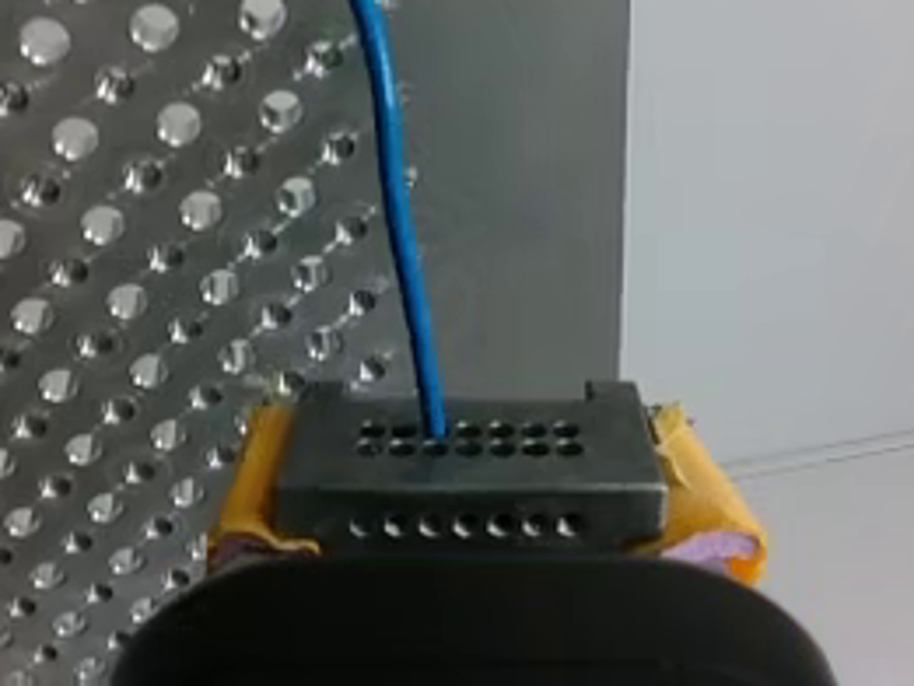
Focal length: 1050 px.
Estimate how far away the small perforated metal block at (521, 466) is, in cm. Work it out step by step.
True size ~ 4.1 cm
Edge pixels: (281, 470), (659, 465)
Size in pixels = sqrt((659 - 281)**2 + (470 - 465)**2) = 378 px
Distance from the camera = focal length * true size / size in pixels = 1050 * 4.1 / 378 = 11.4 cm
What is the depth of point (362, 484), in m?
0.110
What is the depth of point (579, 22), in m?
0.211
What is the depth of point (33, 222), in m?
0.216
